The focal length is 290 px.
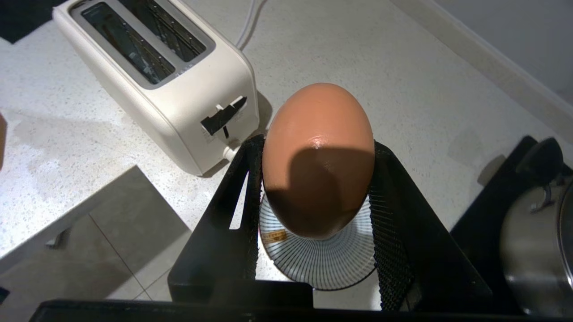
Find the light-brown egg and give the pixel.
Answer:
[318,158]

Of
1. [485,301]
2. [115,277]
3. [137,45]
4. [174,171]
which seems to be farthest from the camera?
[115,277]

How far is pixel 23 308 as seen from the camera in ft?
3.395

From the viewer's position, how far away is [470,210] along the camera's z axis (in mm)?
410

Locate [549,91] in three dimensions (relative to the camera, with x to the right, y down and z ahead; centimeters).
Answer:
(42.6, -11.3, 46.4)

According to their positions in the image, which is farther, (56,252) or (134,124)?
(56,252)

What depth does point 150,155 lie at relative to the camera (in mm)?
418

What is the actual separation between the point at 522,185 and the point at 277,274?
38.0cm

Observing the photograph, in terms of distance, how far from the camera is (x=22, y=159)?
1.311ft

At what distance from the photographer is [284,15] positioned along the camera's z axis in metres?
0.518

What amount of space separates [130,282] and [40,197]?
858 millimetres

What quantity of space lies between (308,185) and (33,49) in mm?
583

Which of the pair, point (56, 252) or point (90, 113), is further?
point (56, 252)

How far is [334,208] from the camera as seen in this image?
0.349 ft

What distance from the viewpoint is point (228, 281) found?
0.066 m

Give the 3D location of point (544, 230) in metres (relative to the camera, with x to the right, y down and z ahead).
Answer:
(0.287, 0.078, 0.319)

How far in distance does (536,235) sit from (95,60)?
0.513m

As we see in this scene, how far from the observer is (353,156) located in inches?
4.11
